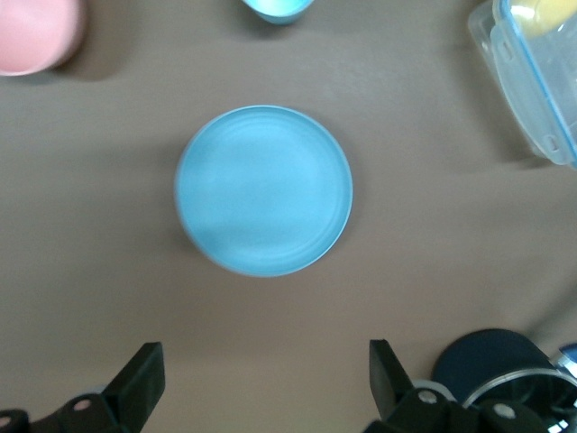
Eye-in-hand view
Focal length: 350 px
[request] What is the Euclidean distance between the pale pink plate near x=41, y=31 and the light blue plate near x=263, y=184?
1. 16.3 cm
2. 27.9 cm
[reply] 2
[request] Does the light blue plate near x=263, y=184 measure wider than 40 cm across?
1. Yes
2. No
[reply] 2
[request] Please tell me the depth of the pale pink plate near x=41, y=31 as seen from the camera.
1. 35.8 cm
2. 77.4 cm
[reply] 1
